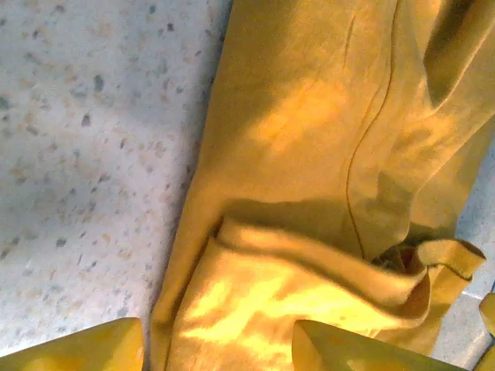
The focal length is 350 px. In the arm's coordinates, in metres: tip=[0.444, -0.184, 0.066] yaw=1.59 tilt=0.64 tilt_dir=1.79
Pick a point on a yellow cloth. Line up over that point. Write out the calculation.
Yellow cloth: pixel (348, 130)
Where the gripper would land: (142, 265)
Gap right in the picture ≈ 0.089 m
Gap up in the picture ≈ 0.046 m
Picture right, in the arm's axes = (cos(yaw), sin(yaw)) = (cos(1.59), sin(1.59)) = (-0.019, 1.000)
Picture up, in the arm's axes = (-sin(yaw), cos(yaw)) = (-1.000, -0.019)
Move = gap right * picture right + gap up * picture up = 0.089 * (-0.019, 1.000) + 0.046 * (-1.000, -0.019) = (-0.048, 0.088) m
New position = tip + move = (0.444, -0.184) + (-0.048, 0.088) = (0.396, -0.096) m
Distance to move = sqrt((-0.048)^2 + 0.088^2) = 0.100 m
Lined up already (within 0.02 m)? 0.100 >= 0.02, so no
